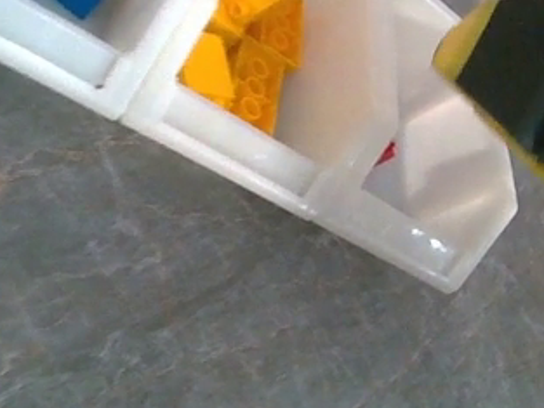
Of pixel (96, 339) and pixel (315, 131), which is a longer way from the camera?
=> Pixel (315, 131) is further.
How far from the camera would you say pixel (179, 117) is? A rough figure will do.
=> I'd estimate 0.32 m.
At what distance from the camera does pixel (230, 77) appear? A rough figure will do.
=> Its depth is about 0.36 m.
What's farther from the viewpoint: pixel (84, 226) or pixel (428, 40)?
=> Probably pixel (428, 40).
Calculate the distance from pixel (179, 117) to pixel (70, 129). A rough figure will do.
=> approx 0.05 m
